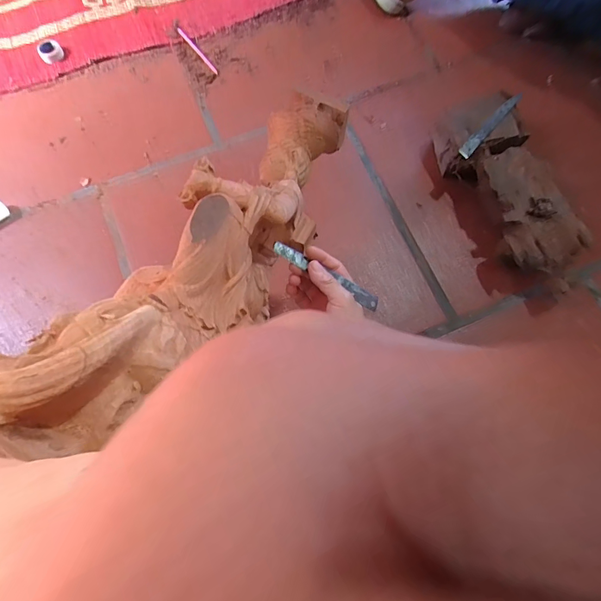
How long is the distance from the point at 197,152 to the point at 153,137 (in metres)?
0.100

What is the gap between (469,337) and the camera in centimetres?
67.1

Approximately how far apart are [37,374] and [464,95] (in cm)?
80.9

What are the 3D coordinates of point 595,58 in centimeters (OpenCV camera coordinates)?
(58.5, -48.0, 73.4)

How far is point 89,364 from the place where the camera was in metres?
0.252

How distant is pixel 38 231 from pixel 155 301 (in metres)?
0.557

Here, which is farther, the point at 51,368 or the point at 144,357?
the point at 144,357

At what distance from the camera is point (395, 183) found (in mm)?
737

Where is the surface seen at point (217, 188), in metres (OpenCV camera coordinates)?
(-0.085, -0.115, 0.379)

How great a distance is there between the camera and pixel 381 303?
67.6 centimetres

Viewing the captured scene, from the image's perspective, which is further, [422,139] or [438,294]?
[422,139]

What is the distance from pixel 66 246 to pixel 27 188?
150 mm

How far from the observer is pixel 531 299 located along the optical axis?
2.164 feet

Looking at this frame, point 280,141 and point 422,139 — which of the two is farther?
point 422,139

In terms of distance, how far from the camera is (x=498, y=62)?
33.32 inches

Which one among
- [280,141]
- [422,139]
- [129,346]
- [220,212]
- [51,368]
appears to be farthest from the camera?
[422,139]

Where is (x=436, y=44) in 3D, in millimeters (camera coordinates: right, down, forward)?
(305, -577, 833)

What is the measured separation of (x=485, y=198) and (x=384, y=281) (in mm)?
226

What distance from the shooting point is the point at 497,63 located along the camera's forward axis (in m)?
0.848

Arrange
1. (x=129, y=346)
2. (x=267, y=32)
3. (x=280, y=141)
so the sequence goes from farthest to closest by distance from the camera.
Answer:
(x=267, y=32) → (x=280, y=141) → (x=129, y=346)

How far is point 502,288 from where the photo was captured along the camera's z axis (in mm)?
680

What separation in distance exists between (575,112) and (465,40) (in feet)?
0.968

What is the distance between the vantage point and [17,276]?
0.678 m
